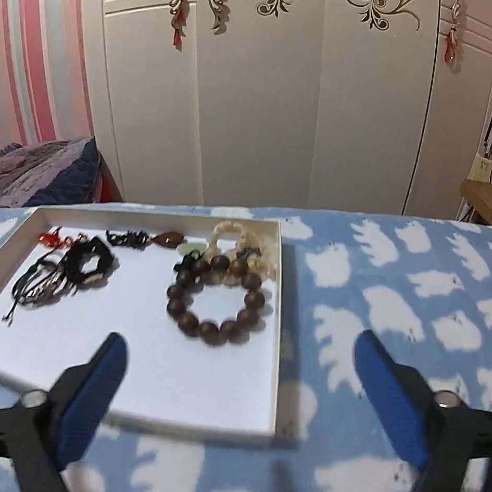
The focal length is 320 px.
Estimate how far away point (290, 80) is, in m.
0.931
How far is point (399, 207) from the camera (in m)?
1.177
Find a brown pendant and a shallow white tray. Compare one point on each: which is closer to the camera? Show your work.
Brown pendant: at (168, 240), depth ≈ 36.9 cm
Shallow white tray: at (275, 371), depth ≈ 21.7 cm
Depths: 21.7 < 36.9
Closer to the camera: shallow white tray
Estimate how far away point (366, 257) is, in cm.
36.0
